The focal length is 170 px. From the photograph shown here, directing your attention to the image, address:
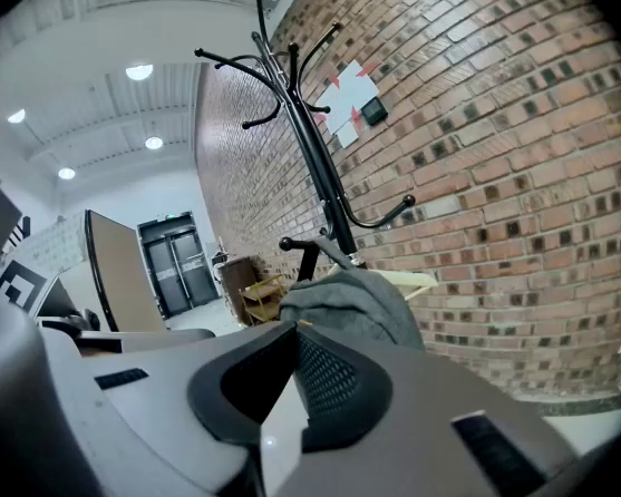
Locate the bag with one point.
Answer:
[355,302]

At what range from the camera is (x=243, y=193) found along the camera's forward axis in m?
1.76

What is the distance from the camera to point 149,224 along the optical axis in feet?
11.24

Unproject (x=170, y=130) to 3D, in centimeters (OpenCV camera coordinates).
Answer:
(-386.4, -323.3, 316.3)

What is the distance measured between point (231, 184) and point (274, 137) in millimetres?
1273

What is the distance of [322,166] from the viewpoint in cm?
29.8

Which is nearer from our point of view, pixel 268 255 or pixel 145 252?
pixel 268 255

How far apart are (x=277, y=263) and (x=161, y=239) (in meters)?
4.24

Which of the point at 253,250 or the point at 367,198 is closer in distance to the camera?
the point at 367,198

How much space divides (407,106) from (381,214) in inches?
16.38

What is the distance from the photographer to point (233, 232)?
2.58 meters

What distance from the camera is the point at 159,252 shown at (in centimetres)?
360.2

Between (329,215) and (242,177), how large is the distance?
1717 millimetres

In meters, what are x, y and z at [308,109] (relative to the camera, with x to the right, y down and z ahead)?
(-0.002, -0.294, 0.293)

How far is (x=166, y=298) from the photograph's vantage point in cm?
362.4

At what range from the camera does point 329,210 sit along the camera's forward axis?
0.30 metres

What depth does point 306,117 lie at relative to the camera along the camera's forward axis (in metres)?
0.29

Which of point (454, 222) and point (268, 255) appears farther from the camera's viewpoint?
point (268, 255)
